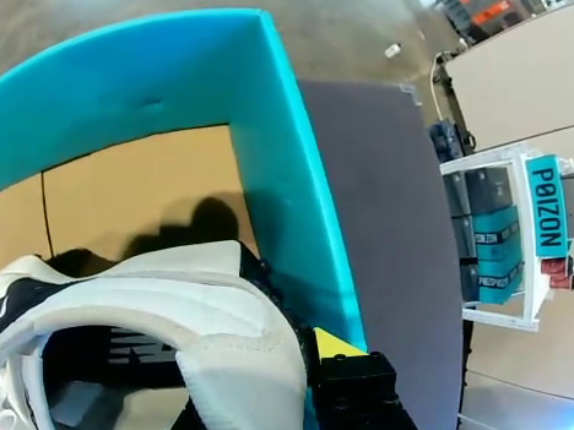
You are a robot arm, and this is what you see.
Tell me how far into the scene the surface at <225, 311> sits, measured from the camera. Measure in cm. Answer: I'd say 7 cm.
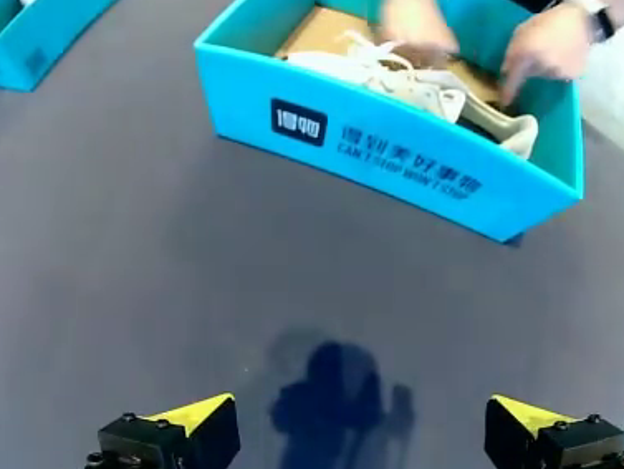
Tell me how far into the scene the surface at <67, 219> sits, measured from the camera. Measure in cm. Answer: I'd say 35 cm.
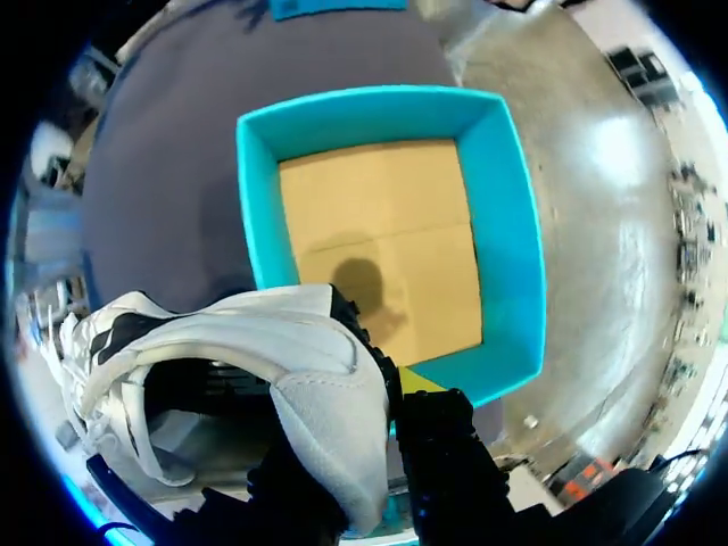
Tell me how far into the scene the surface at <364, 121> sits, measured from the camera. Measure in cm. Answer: I'd say 24 cm.
